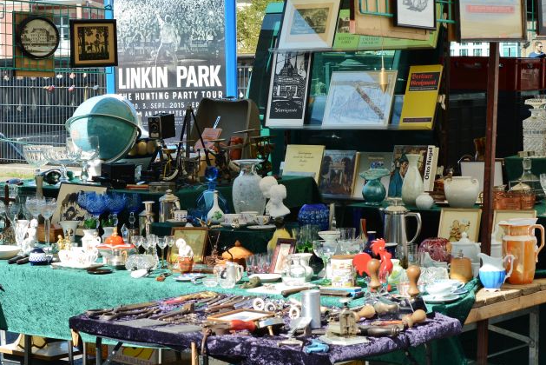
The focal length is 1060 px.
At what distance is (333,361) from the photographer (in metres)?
3.41

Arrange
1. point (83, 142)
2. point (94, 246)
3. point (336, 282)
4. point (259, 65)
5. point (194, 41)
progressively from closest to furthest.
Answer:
point (336, 282) < point (94, 246) < point (83, 142) < point (259, 65) < point (194, 41)

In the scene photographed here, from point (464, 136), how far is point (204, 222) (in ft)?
9.81

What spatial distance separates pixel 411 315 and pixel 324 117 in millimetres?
4273

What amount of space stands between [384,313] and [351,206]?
1879 millimetres

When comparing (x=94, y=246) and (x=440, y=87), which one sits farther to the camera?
(x=440, y=87)

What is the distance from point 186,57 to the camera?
41.2ft

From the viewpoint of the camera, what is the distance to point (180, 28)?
1227 cm

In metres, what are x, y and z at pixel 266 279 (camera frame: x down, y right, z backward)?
(0.43, -0.03, -4.77)

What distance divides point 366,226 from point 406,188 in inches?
11.5

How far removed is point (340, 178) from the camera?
25.4 feet

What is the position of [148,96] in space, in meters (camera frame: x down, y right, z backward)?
(-1.03, -1.49, -12.70)

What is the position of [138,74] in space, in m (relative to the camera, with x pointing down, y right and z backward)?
(-1.30, -1.61, -12.78)

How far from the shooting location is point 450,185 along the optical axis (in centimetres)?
528

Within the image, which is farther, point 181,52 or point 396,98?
point 181,52

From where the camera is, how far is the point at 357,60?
8020 mm

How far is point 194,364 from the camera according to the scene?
11.9ft

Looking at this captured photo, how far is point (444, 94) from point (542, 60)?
135 centimetres

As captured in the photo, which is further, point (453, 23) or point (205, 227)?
point (205, 227)

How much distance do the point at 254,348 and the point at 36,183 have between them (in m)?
3.52

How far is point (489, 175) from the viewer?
14.8 feet

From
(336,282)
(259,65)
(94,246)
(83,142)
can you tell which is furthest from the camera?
(259,65)

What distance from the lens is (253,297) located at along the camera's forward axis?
168 inches
